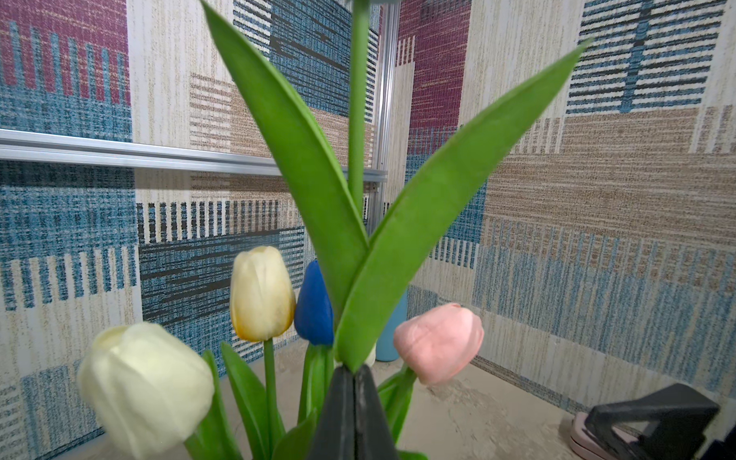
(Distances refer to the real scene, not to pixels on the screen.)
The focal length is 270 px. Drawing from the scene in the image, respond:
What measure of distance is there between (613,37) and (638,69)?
66mm

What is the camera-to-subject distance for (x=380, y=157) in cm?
78.4

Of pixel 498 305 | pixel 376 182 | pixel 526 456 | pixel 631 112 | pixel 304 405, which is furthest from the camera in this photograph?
pixel 376 182

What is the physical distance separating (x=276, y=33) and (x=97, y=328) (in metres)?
0.547

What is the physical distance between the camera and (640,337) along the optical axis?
50.4cm

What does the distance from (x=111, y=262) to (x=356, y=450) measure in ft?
1.595

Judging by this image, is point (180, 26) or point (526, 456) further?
point (526, 456)

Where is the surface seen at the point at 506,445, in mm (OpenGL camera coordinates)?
(213, -313, -444)

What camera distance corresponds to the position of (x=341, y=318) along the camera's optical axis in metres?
0.085

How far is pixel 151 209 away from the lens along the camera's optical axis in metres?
0.405

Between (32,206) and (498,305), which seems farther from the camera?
(498,305)

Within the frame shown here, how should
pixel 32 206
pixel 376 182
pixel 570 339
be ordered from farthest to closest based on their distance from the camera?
pixel 376 182
pixel 570 339
pixel 32 206

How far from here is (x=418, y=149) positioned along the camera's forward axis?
0.728 m

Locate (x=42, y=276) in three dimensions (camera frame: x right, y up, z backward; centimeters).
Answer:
(-42.2, -5.7, -32.6)

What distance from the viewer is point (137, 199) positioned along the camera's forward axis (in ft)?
1.273

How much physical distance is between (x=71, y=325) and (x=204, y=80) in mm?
387

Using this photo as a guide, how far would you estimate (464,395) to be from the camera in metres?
0.533

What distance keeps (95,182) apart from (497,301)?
2.496 feet

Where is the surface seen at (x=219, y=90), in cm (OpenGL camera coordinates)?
(-25.3, 22.1, -44.2)

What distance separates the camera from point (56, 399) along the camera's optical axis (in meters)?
0.352

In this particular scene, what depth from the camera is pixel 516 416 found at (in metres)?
0.503

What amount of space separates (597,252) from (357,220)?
615 mm

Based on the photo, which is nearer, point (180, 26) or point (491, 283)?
point (180, 26)
